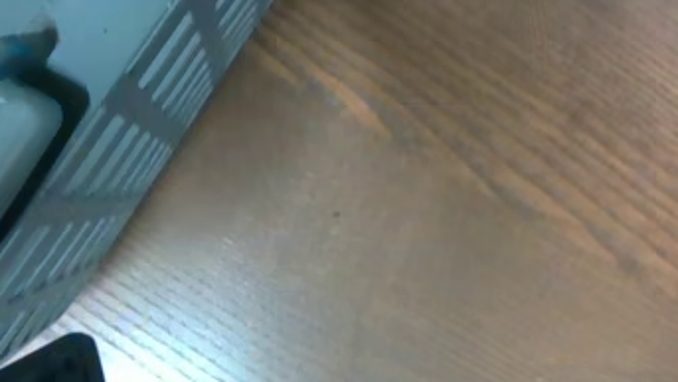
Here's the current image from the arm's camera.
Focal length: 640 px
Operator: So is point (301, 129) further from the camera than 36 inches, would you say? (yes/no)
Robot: No.
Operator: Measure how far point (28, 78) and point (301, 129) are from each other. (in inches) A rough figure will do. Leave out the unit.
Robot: 9
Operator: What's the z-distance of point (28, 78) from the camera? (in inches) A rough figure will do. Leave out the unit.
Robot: 6
